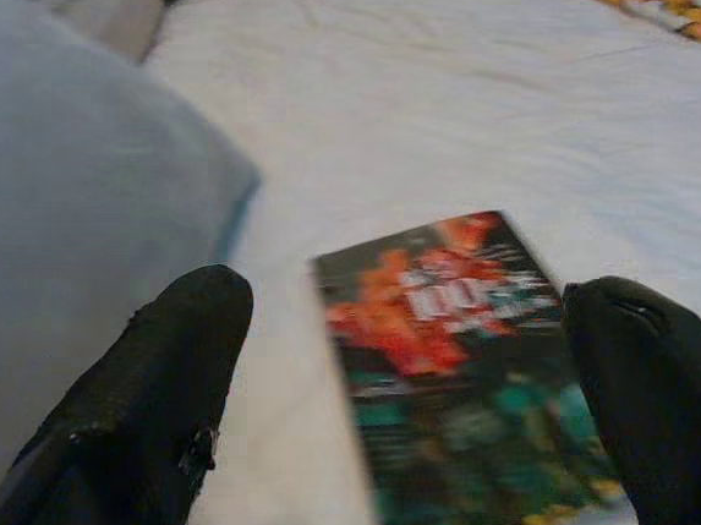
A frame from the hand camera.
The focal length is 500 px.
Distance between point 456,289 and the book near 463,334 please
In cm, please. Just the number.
3.7
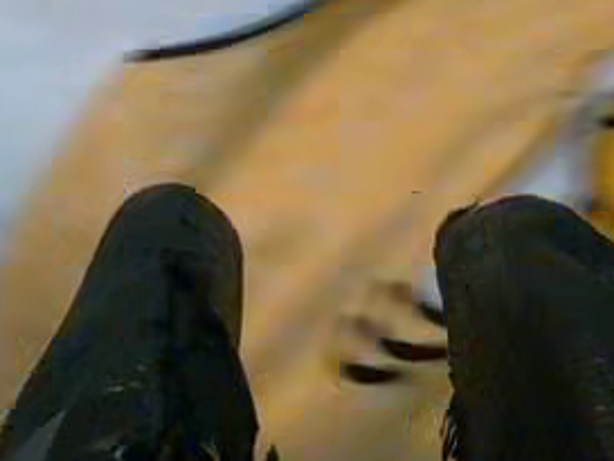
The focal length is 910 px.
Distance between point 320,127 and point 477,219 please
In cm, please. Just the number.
26.4
